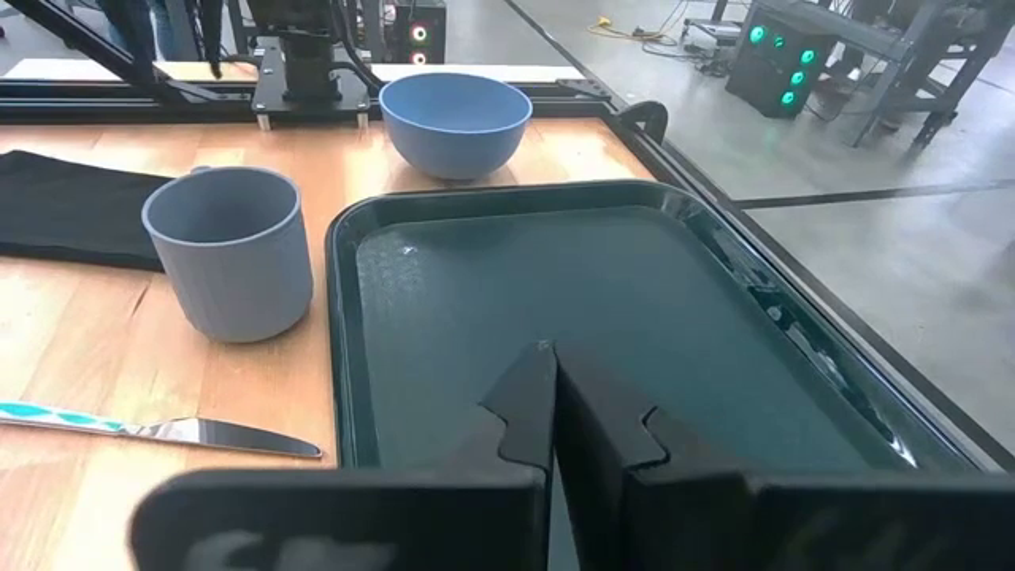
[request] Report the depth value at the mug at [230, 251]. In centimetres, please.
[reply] Around 28.1 cm.
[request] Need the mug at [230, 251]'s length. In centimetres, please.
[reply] Estimated 11.6 cm.
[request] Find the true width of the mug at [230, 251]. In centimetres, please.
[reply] It measures about 8.2 cm.
